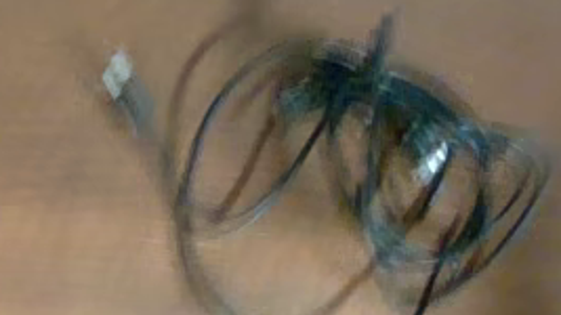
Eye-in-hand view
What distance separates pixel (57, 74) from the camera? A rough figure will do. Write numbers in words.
eleven inches
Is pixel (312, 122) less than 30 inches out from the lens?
yes
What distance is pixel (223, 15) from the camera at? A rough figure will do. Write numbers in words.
thirteen inches
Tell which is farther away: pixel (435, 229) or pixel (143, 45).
pixel (435, 229)
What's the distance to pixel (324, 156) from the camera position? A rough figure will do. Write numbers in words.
fourteen inches
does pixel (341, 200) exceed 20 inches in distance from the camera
no
